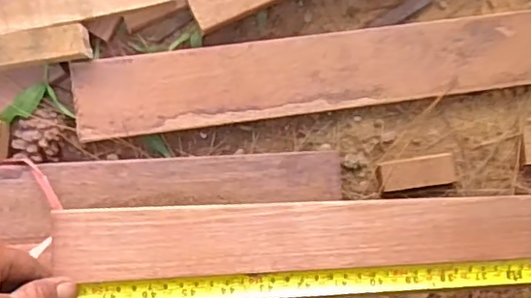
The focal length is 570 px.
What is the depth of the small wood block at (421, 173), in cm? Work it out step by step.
Edge pixels: (377, 178), (455, 167)
True size ≈ 6.7 cm
Apparent size = √((455 - 377)² + (178 - 167)²) = 79 px
Distance = focal length × true size / apparent size = 570 × 6.7 / 79 = 48.3 cm
